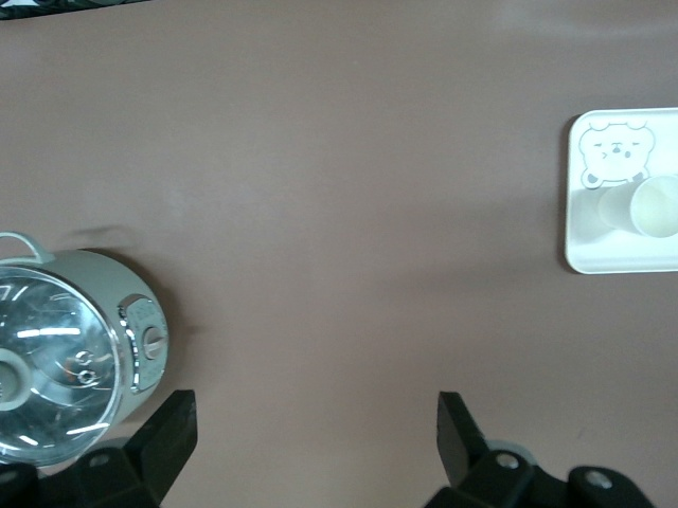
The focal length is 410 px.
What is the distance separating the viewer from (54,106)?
56.1cm

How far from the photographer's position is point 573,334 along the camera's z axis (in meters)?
0.59

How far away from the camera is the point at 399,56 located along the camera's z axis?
1.798 ft

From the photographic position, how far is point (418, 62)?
54.9cm

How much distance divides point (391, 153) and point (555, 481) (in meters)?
0.50

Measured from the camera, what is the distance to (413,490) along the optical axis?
62.3 cm

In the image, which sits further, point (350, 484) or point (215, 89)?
point (350, 484)

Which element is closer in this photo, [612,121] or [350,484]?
[612,121]

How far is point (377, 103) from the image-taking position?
0.56 m

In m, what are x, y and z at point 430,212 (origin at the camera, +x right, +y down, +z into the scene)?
(0.123, -0.065, 0.572)

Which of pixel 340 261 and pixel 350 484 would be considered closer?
pixel 340 261

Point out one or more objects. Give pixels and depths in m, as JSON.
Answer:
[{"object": "tray", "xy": [620, 246], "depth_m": 0.571}]

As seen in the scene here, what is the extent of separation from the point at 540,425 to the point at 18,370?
0.70m

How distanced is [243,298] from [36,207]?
1.049 ft

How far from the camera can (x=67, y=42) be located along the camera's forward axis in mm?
551

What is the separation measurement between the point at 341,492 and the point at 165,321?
1.220ft

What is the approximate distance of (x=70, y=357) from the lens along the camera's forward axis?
0.49 m

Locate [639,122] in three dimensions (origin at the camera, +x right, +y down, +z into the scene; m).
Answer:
(0.403, -0.185, 0.552)
